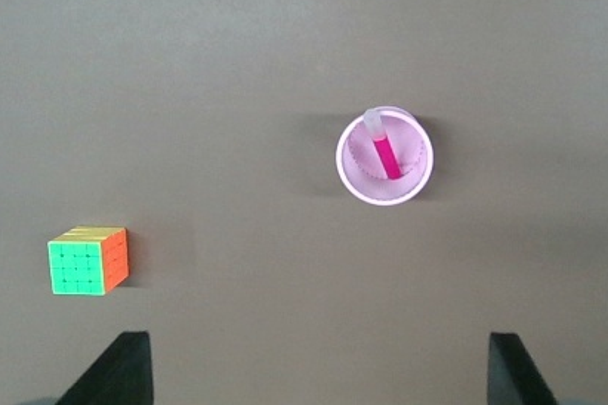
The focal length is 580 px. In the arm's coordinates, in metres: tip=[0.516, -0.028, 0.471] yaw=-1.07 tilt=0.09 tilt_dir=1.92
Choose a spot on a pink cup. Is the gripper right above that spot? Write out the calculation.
Pink cup: pixel (360, 179)
Spot straight below the gripper: (386, 178)
Offset right in the image ≈ -0.025 m
Offset up in the image ≈ 0.002 m
Image right, in the arm's axes = (cos(yaw), sin(yaw)) = (cos(-1.07), sin(-1.07)) = (0.480, -0.877)
Image up, in the arm's axes = (-sin(yaw), cos(yaw)) = (0.877, 0.480)
Move = offset right × image right + offset up × image up = -0.025 × (0.480, -0.877) + 0.002 × (0.877, 0.480) = (-0.010, 0.023) m
New position = tip + move = (0.516, -0.028) + (-0.010, 0.023) = (0.506, -0.005) m
Length of the move = √((-0.010)² + 0.023²) = 0.025 m
Lined up (within 0.02 m)? 0.025 ≥ 0.02, so no
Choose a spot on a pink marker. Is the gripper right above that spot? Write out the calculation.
Pink marker: pixel (373, 120)
Spot straight below the gripper: (386, 178)
Offset right in the image ≈ -0.006 m
Offset up in the image ≈ 0.064 m
Image right, in the arm's axes = (cos(yaw), sin(yaw)) = (cos(-1.07), sin(-1.07)) = (0.480, -0.877)
Image up, in the arm's axes = (-sin(yaw), cos(yaw)) = (0.877, 0.480)
Move = offset right × image right + offset up × image up = -0.006 × (0.480, -0.877) + 0.064 × (0.877, 0.480) = (0.053, 0.036) m
New position = tip + move = (0.516, -0.028) + (0.053, 0.036) = (0.569, 0.008) m
Length of the move = √(0.053² + 0.036²) = 0.064 m
Lined up (within 0.02 m)? 0.064 ≥ 0.02, so no
